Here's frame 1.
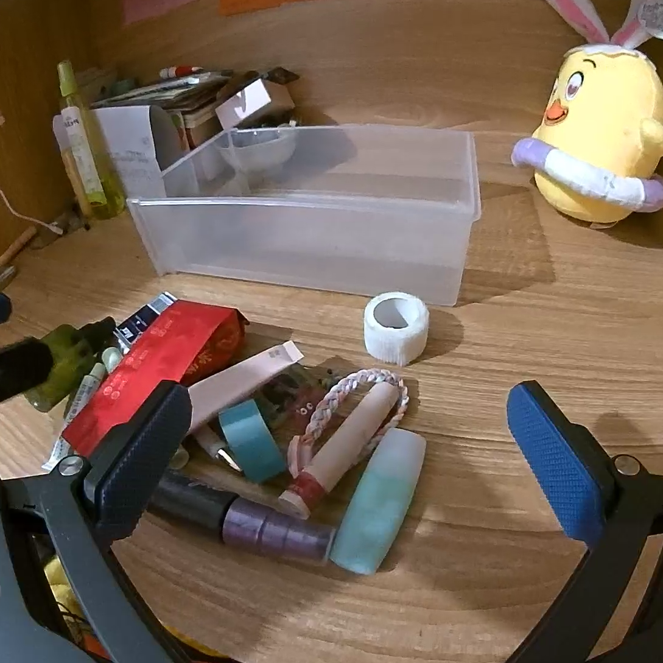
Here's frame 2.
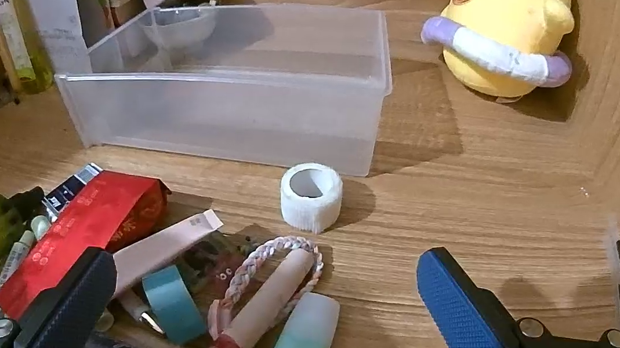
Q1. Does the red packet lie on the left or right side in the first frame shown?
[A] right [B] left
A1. B

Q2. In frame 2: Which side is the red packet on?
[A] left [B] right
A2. A

